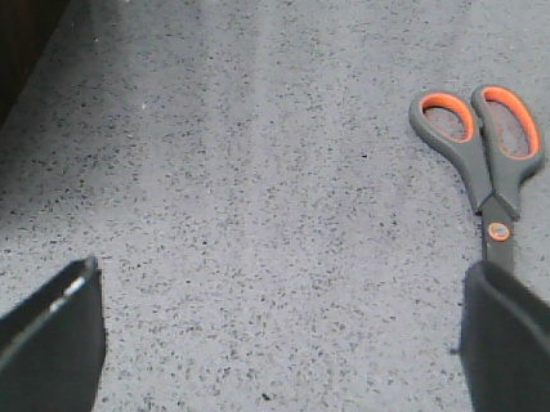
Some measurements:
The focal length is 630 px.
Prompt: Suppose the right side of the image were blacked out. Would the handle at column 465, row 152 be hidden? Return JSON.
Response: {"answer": "yes"}

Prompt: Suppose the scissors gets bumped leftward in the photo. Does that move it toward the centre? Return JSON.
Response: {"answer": "yes"}

